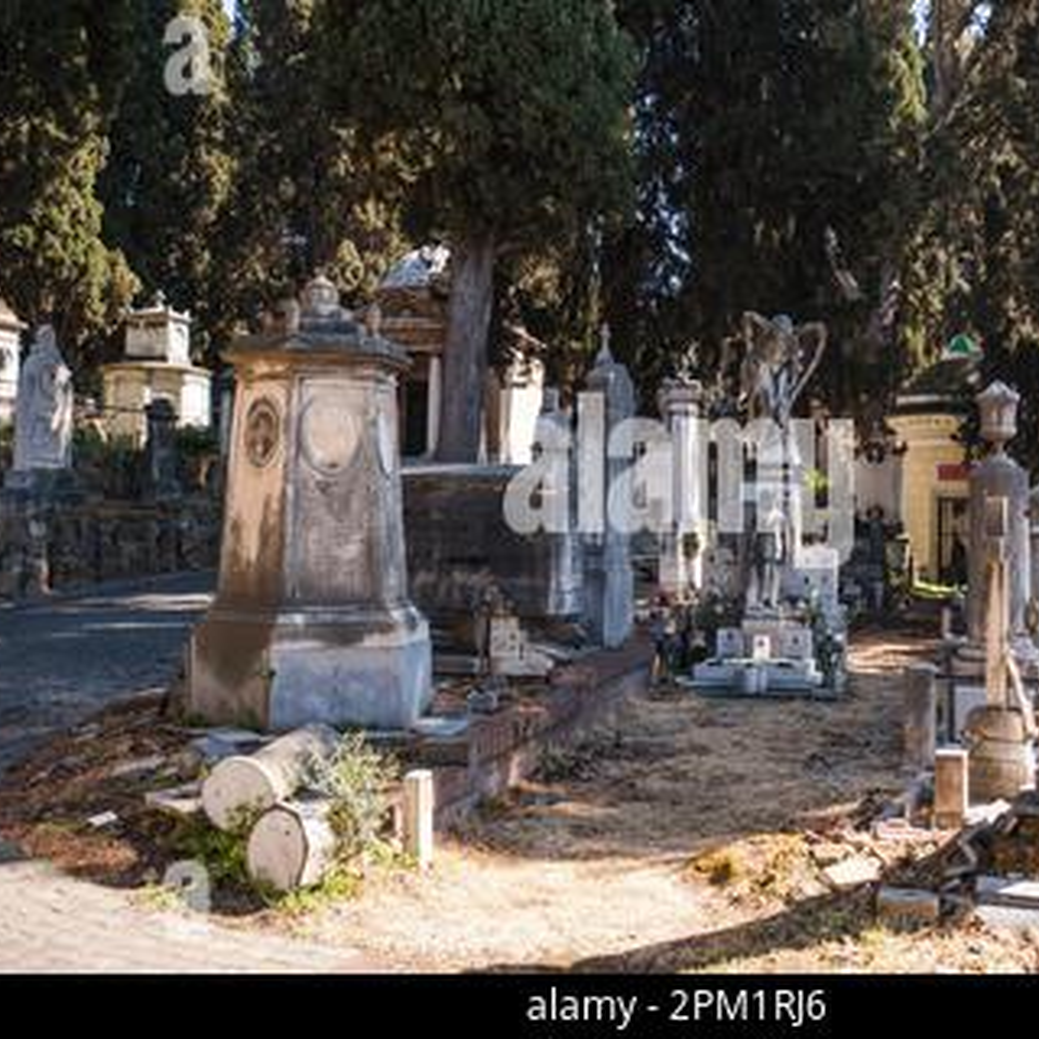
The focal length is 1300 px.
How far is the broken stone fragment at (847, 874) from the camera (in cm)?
672.7
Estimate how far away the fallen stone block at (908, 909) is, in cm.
587.5
